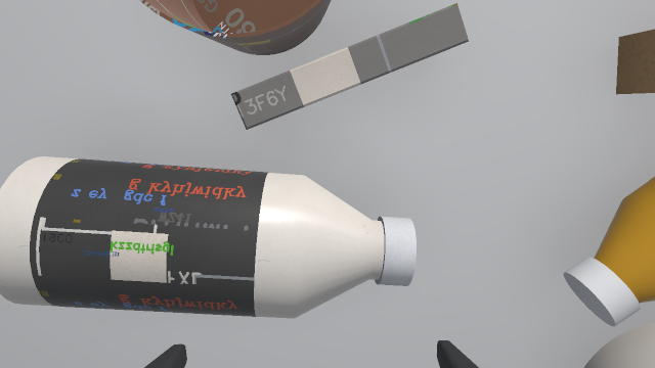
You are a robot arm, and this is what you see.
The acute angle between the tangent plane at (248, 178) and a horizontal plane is 77°.
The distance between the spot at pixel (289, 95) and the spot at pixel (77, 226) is 4 inches.
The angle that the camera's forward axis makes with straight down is 11°.
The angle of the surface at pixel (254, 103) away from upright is 90°.
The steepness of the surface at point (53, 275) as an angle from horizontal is 13°.
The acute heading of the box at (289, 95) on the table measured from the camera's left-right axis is 21°.
